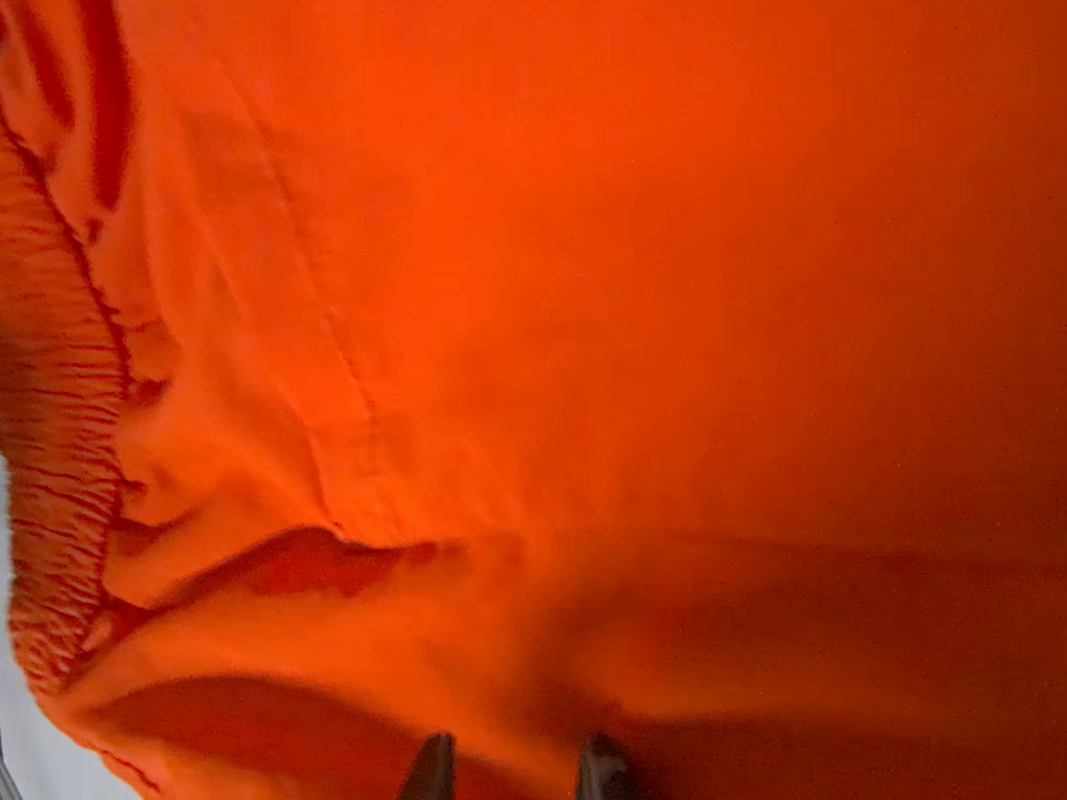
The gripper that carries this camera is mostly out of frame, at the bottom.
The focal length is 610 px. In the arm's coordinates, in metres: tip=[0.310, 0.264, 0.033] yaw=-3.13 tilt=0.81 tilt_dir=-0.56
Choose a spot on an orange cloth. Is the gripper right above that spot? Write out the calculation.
Orange cloth: pixel (588, 306)
Spot straight below the gripper: (541, 743)
Gap right in the image ≈ 0.014 m
Gap up in the image ≈ 0.066 m
Image right, in the arm's axes = (cos(yaw), sin(yaw)) = (cos(-3.13), sin(-3.13)) = (-1.000, -0.012)
Image up, in the arm's axes = (-sin(yaw), cos(yaw)) = (0.012, -1.000)
Move = gap right · image right + gap up · image up = 0.014 · (-1.000, -0.012) + 0.066 · (0.012, -1.000) = (-0.013, -0.066) m
Goal = tip + move = (0.310, 0.264) + (-0.013, -0.066) = (0.297, 0.198) m
Length of the move = √((-0.013)² + (-0.066)²) = 0.067 m
Lined up (within 0.02 m)? 0.067 ≥ 0.02, so no
